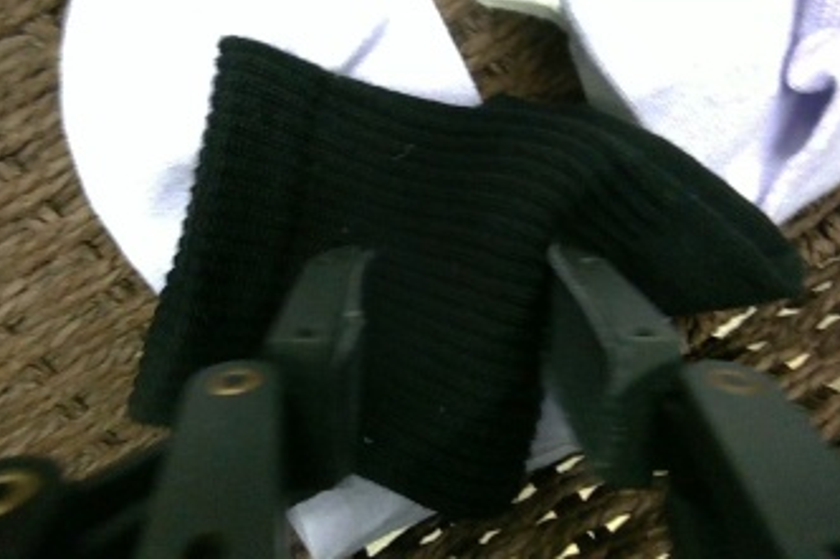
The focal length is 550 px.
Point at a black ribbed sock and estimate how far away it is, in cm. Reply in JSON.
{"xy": [345, 163], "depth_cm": 9.9}
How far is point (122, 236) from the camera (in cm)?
11.7
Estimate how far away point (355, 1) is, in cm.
11.2
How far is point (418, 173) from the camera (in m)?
0.097
